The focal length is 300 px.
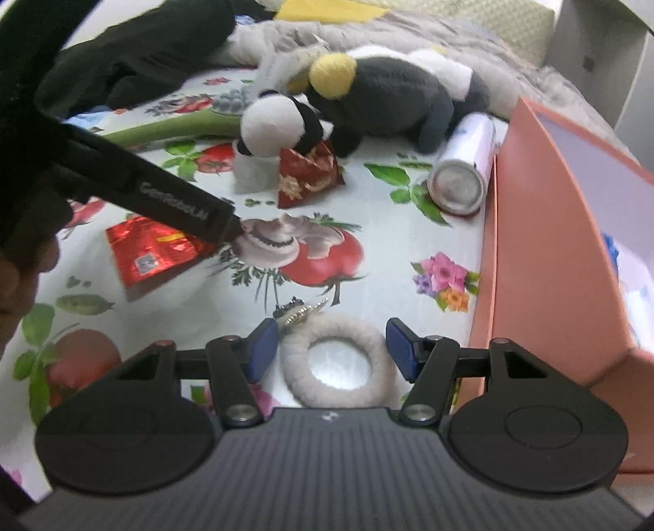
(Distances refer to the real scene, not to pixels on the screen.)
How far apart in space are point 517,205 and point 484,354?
0.15 metres

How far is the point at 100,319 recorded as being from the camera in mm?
160

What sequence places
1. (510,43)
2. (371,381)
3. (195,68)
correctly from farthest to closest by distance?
1. (510,43)
2. (195,68)
3. (371,381)

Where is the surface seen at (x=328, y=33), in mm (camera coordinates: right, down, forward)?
(-10, -462, 515)

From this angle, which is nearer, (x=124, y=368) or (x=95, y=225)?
(x=124, y=368)

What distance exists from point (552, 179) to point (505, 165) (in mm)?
149

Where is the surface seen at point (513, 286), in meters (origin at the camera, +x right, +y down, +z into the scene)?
(0.103, 0.019, 0.149)

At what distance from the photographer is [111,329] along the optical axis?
157mm

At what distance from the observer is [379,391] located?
0.14 metres

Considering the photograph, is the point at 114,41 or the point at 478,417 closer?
the point at 478,417

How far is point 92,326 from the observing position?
6.08 inches

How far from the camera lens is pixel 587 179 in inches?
10.91

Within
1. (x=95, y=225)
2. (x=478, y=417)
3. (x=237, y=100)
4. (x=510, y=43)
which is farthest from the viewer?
(x=510, y=43)

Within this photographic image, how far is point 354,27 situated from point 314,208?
1.06 m

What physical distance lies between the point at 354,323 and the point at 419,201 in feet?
0.55

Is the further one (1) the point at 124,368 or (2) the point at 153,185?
(2) the point at 153,185

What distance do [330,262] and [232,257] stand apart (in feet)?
0.24

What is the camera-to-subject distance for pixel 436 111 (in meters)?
0.34

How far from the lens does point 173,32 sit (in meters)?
0.41

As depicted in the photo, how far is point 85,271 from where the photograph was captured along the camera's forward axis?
0.601ft

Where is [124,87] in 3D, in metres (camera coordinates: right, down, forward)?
(-0.369, -0.293, 0.380)

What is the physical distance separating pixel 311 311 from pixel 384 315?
0.158 ft

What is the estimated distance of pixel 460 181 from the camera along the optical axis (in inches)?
10.38
